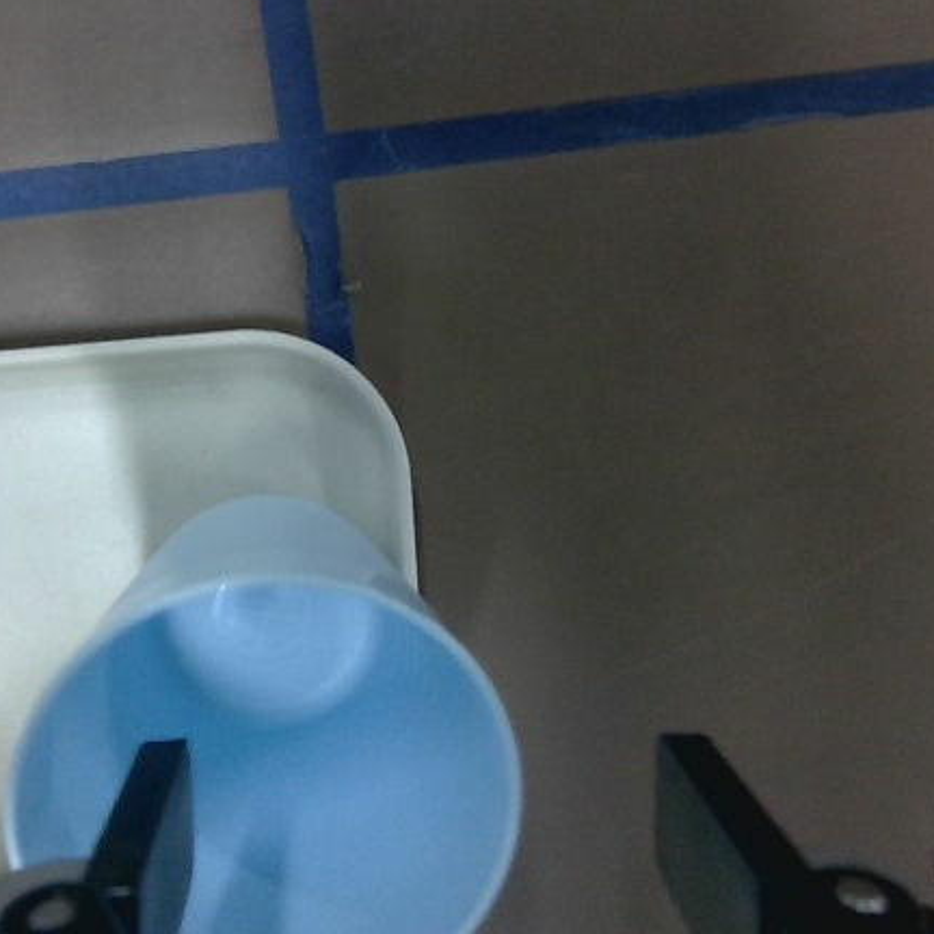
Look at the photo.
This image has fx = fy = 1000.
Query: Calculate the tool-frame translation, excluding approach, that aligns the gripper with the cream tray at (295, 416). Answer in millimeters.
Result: Left by 23 millimeters, up by 52 millimeters
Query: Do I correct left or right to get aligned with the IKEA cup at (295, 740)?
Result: Left
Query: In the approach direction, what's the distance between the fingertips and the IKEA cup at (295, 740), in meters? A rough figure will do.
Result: About 0.06 meters
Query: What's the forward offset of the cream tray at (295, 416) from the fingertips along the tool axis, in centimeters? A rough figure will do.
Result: About 6 centimeters
